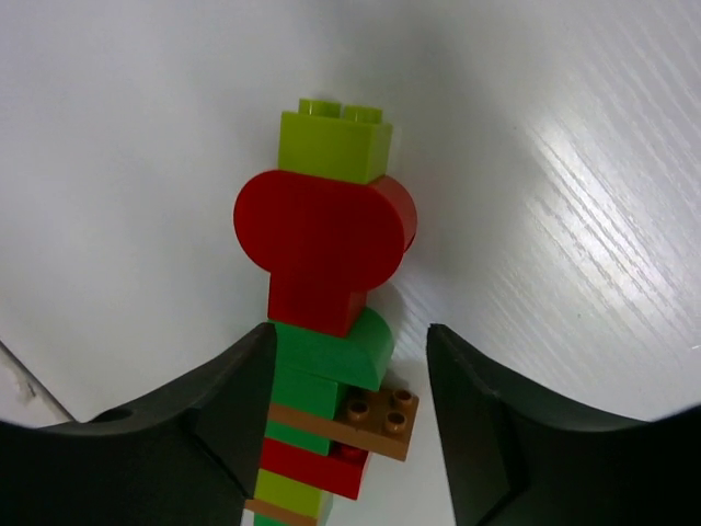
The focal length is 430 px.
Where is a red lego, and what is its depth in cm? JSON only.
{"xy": [330, 240], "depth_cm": 14.8}
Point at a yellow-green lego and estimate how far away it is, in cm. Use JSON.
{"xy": [330, 141], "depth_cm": 13.9}
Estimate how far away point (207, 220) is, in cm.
19.5
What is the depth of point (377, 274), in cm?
14.8
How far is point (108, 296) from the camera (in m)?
0.225
